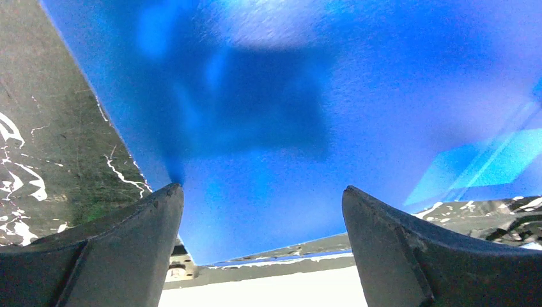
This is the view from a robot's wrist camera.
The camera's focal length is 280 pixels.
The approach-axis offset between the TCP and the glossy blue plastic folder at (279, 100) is 3.2 centimetres.
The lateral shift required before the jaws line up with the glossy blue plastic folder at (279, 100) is 0.9 centimetres right.
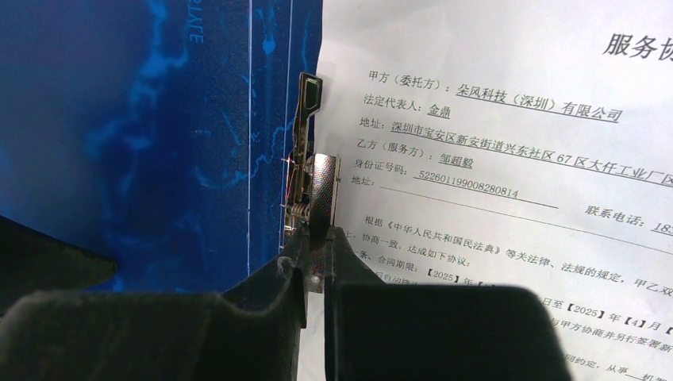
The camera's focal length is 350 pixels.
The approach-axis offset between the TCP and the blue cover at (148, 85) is 7.2 centimetres.
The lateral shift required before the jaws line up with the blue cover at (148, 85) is 8.7 centimetres left.
